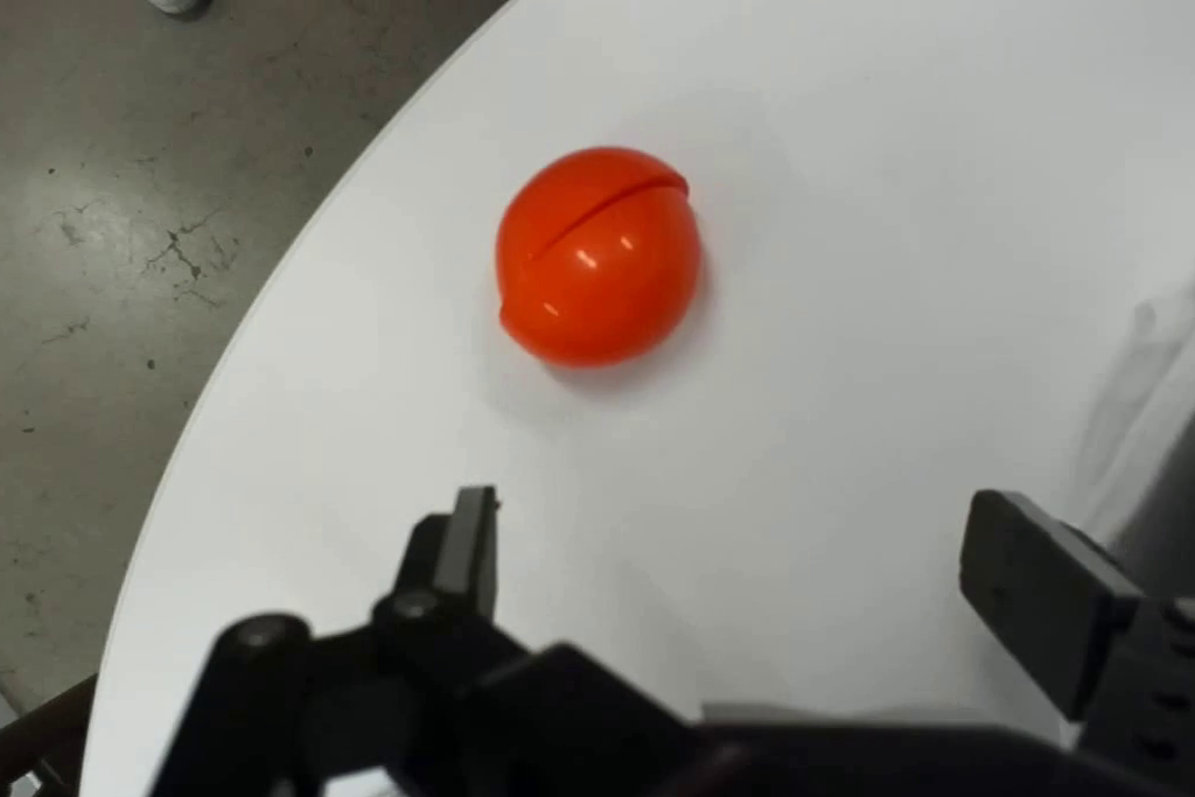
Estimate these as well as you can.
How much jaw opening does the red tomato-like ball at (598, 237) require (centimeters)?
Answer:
5 cm
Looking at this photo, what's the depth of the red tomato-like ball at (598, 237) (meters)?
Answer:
0.22 m
